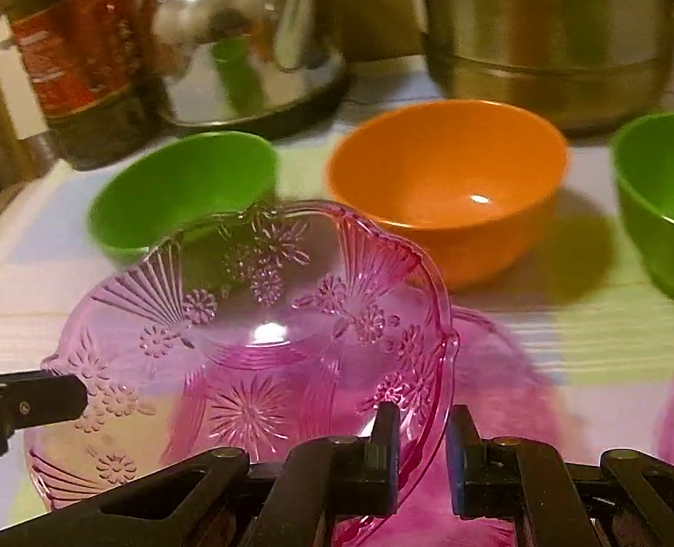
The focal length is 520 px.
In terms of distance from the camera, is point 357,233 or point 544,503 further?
point 357,233

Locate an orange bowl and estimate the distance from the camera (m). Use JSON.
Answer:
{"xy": [448, 181], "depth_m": 0.372}

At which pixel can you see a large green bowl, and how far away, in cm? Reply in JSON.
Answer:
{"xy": [181, 195], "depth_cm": 42.8}

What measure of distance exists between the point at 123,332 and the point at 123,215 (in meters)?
0.212

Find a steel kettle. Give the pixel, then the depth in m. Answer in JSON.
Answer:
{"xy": [245, 25], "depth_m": 0.472}

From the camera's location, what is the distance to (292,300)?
0.724 feet

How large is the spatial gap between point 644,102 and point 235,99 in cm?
39.2

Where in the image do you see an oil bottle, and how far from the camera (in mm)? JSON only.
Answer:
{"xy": [73, 38], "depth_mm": 492}

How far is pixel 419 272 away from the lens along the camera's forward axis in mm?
183

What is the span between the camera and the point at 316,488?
0.255 feet

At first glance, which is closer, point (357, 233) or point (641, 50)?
point (357, 233)

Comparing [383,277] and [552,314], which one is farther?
[552,314]

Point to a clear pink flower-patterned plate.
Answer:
(253, 345)

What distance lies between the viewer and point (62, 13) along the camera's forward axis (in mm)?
469

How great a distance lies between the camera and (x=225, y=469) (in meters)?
0.086

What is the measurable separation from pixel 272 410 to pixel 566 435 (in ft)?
0.484

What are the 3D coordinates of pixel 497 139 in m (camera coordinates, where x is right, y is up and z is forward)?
(0.109, 0.094, 0.349)

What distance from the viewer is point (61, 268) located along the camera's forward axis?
0.461 meters

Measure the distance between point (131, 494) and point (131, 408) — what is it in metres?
0.134

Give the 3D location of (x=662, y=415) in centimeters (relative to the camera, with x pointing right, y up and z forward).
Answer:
(16.8, -7.5, 23.3)

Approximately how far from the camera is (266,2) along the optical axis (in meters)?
0.461

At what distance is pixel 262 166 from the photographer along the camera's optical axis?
384 millimetres
